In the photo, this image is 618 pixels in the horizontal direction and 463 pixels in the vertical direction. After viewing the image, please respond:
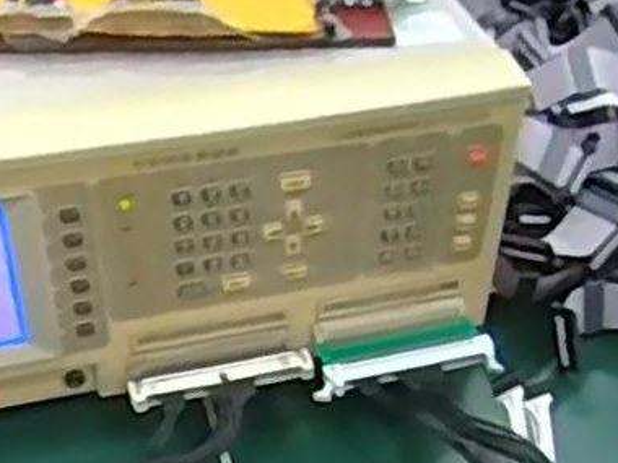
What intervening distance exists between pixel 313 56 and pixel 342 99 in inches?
1.14

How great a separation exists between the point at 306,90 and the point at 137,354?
171 mm

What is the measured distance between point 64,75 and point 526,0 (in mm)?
465

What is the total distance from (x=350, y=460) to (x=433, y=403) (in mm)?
71

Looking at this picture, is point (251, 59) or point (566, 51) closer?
point (251, 59)

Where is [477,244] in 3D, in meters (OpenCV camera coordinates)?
(0.098, 0.008, 0.625)

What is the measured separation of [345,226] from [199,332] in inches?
4.00

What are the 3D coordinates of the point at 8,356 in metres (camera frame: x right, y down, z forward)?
(-0.161, 0.068, 0.576)

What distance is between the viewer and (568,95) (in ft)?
2.569

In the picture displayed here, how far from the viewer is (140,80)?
0.553 meters

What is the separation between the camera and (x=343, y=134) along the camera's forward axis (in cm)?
54.4

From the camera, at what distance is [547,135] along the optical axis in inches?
28.17

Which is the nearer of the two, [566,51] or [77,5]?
[77,5]

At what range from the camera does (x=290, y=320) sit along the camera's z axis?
61.8 centimetres

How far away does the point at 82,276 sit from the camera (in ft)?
1.807

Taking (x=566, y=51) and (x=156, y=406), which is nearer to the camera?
(x=156, y=406)

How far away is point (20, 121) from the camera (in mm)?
534

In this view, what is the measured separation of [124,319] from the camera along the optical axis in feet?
1.889

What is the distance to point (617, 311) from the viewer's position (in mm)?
678

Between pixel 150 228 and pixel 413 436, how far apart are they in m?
0.189

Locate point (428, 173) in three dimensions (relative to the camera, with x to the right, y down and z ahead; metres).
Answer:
(0.064, -0.031, 0.581)
